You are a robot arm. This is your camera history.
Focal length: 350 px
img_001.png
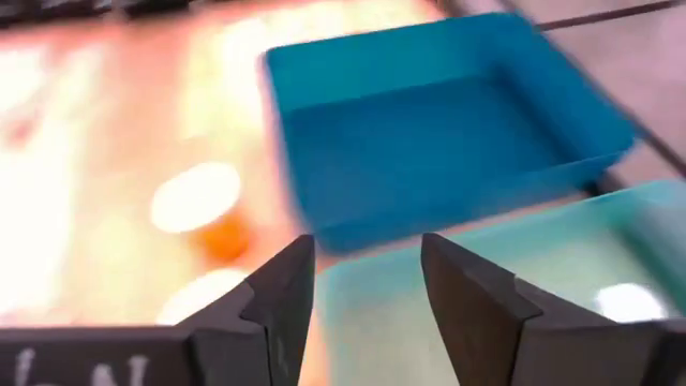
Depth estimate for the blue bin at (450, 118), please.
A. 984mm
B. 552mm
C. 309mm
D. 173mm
C.
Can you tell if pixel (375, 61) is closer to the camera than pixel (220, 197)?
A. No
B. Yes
A.
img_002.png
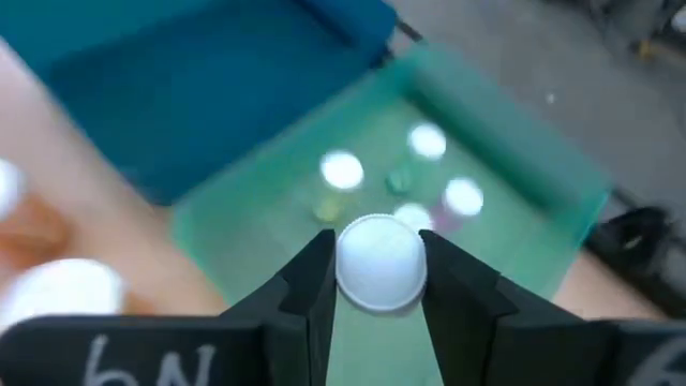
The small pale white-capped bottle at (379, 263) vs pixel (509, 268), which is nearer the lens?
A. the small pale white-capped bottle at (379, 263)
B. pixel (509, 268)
A.
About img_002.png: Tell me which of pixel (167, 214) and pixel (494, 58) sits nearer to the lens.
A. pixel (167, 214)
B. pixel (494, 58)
A.
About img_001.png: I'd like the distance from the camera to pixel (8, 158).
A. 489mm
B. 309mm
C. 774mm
B.
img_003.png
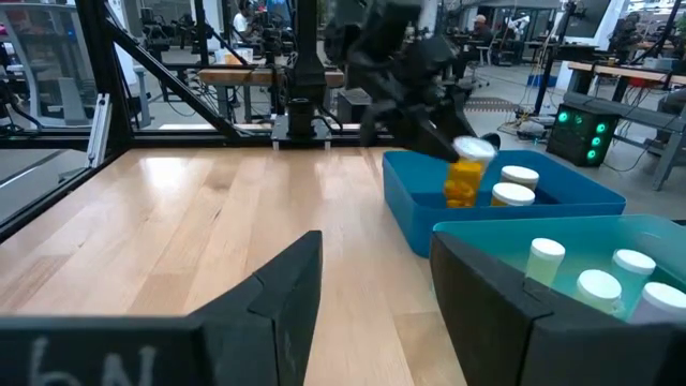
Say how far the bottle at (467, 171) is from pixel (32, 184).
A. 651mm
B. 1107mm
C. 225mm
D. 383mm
A.
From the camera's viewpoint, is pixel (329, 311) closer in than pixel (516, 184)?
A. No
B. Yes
B.
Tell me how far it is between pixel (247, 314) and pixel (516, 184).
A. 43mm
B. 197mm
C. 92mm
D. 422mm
D.
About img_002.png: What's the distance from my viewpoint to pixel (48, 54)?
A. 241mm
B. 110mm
A.
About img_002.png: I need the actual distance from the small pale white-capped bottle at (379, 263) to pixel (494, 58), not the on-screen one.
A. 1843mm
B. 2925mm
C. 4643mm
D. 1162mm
A.
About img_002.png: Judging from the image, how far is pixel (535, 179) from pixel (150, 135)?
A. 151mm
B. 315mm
B.
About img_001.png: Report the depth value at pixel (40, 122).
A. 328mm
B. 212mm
A.
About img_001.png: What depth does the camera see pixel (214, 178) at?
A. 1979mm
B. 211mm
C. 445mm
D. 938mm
B.
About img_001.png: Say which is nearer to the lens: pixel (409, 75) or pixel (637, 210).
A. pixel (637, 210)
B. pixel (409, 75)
A.
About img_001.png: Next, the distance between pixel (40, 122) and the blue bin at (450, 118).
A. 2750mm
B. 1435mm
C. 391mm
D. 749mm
C.
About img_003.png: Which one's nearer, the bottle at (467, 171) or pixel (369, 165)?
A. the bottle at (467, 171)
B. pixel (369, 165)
A.
